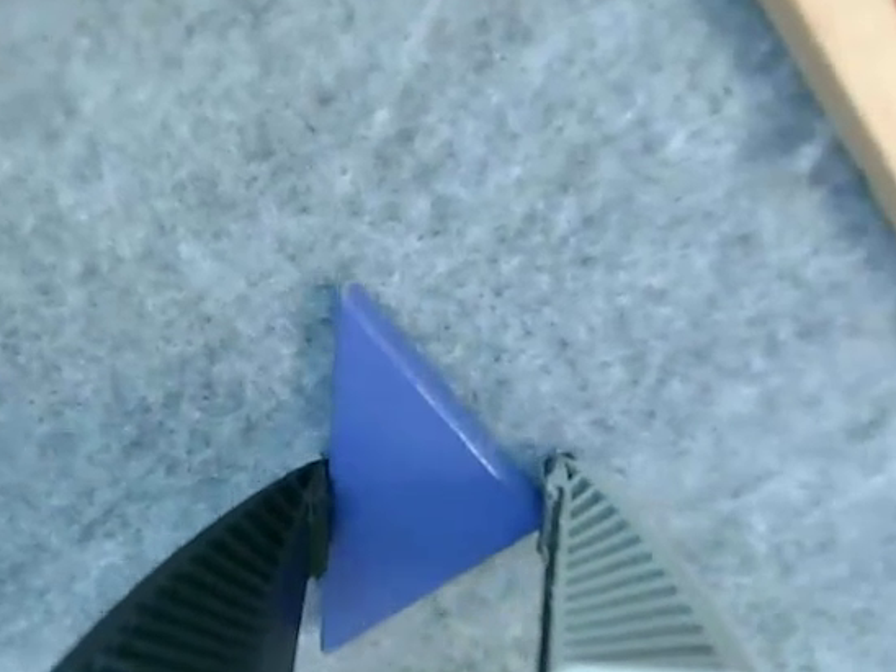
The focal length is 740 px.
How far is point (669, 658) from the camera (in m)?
0.08
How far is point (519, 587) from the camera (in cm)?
12.7
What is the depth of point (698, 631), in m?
0.08
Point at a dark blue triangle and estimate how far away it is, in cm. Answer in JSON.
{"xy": [399, 452], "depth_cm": 11.0}
